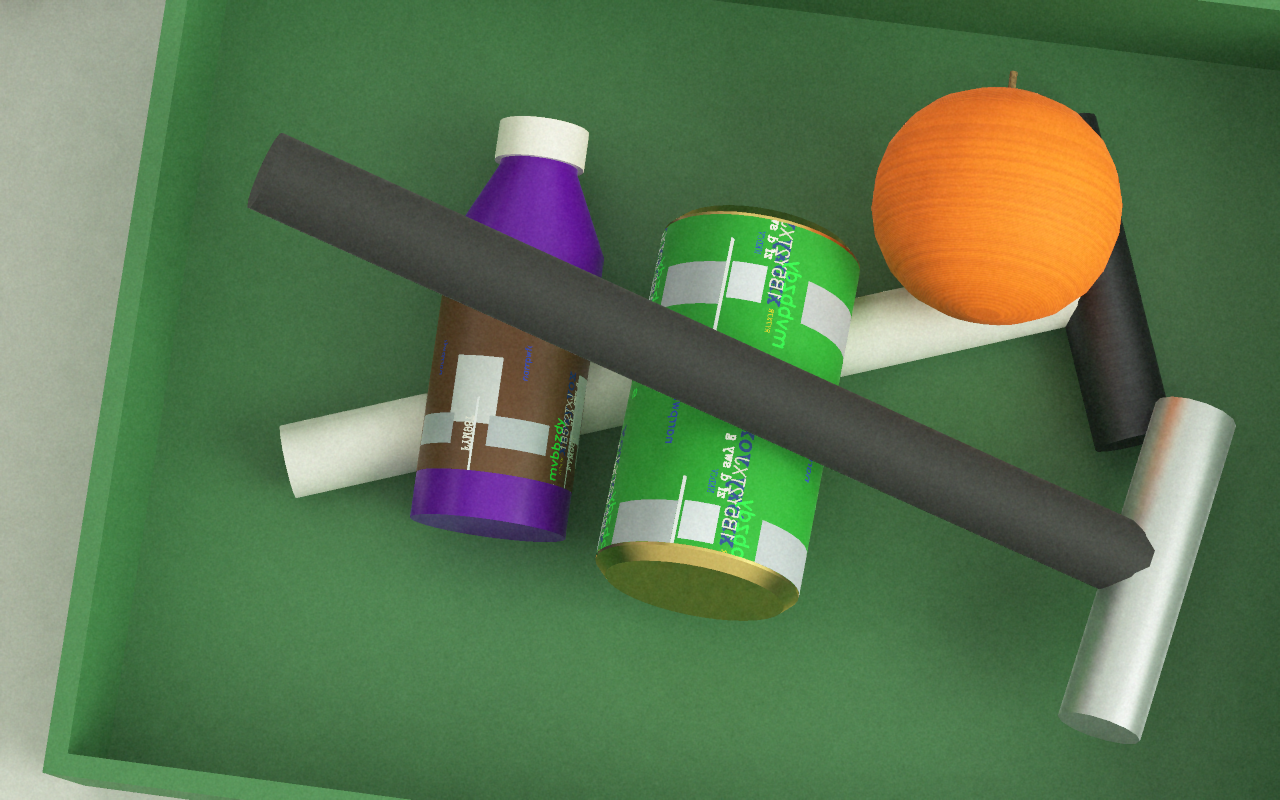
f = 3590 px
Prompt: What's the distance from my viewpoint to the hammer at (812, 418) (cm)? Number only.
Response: 111.0

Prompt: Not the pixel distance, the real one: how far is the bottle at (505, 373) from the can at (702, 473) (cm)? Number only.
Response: 7.9

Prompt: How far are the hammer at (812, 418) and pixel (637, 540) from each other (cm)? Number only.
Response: 6.7

